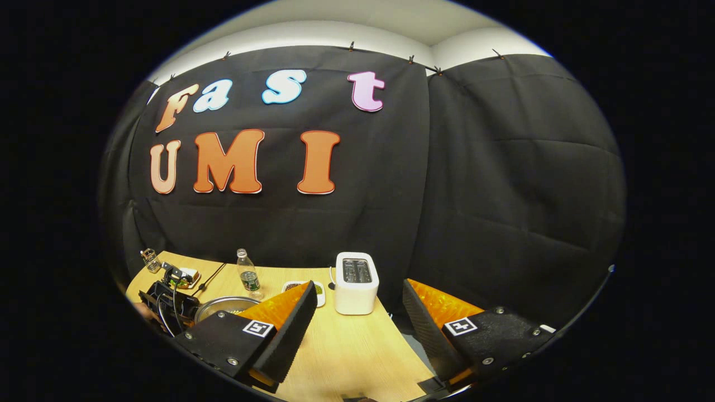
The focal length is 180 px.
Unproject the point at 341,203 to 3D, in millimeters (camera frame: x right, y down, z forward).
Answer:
(-67, -6, 715)

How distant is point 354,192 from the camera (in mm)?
719

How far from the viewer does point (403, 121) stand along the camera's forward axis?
2.261ft

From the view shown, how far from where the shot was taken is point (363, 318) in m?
0.43

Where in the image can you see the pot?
(223, 306)

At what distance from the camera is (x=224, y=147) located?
0.51 meters

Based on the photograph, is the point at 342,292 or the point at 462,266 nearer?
the point at 342,292

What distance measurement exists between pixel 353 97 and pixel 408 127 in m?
0.28

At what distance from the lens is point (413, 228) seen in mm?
802

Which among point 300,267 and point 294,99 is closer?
point 294,99

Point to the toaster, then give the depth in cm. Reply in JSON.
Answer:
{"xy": [355, 282], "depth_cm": 41.1}

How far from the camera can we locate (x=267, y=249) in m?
0.67

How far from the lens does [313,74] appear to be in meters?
0.54

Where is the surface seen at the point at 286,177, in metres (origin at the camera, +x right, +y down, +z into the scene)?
(-0.269, -0.118, 0.625)

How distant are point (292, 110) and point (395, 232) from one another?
734 mm

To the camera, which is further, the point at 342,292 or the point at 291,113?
the point at 291,113

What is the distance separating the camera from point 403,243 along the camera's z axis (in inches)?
31.92

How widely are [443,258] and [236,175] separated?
944 millimetres

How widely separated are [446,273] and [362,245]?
41.1 centimetres
